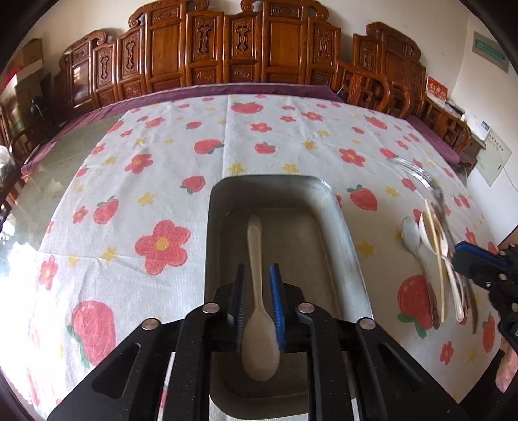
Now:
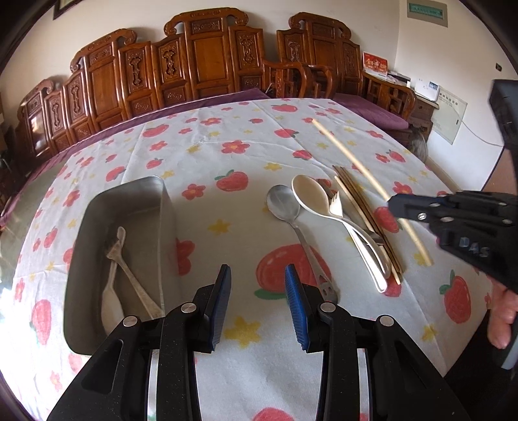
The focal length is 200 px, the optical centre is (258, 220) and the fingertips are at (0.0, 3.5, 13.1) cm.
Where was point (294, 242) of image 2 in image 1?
[418, 273]
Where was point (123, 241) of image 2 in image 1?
[260, 246]
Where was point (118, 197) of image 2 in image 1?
[253, 187]
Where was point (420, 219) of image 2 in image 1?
[500, 278]
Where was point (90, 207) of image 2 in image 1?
[214, 192]
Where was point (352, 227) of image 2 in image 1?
[450, 266]
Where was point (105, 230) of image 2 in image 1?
[218, 224]
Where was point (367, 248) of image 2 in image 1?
[457, 286]
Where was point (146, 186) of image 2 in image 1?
[298, 185]
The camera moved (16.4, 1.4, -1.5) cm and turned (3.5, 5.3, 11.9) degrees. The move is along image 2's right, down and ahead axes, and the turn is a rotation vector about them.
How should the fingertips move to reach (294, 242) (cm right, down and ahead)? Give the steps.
In image 1: (418, 273)
Lens distortion: too large to triangulate
Depth by eye ≈ 22.6 cm
Right of the camera = (x - centre x) · depth / focal length = (294 - 258) · 22.6 / 200 = 4.1 cm
Down from the camera = (y - centre y) · depth / focal length = (242 - 220) · 22.6 / 200 = 2.5 cm
From the fingertips = (right, down, depth) - fingertips = (4.1, 2.5, 22.6) - (0.0, 3.5, 13.1) = (4.1, -1.0, 9.5) cm
Is that point where the fingertips would close? no
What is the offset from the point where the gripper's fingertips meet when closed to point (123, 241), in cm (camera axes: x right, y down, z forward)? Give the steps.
In image 1: (260, 246)
Lens distortion: too large to triangulate
Depth by eye ≈ 21.9 cm
Right of the camera ≈ -17.8 cm
Down from the camera ≈ 2.8 cm
From the fingertips = (right, down, depth) - fingertips = (-17.8, 2.8, 21.9) - (0.0, 3.5, 13.1) = (-17.8, -0.7, 8.8) cm
Is that point where the fingertips would close? no
